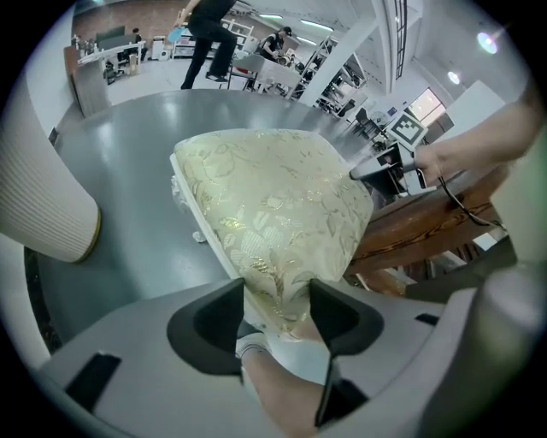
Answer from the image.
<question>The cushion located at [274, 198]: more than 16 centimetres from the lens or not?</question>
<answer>no</answer>
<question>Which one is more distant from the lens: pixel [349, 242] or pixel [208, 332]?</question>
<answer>Pixel [349, 242] is the farther one.</answer>
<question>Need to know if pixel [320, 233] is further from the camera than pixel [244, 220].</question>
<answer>yes</answer>
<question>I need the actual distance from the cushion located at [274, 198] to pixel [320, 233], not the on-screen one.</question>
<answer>It's about 6.0 centimetres.</answer>
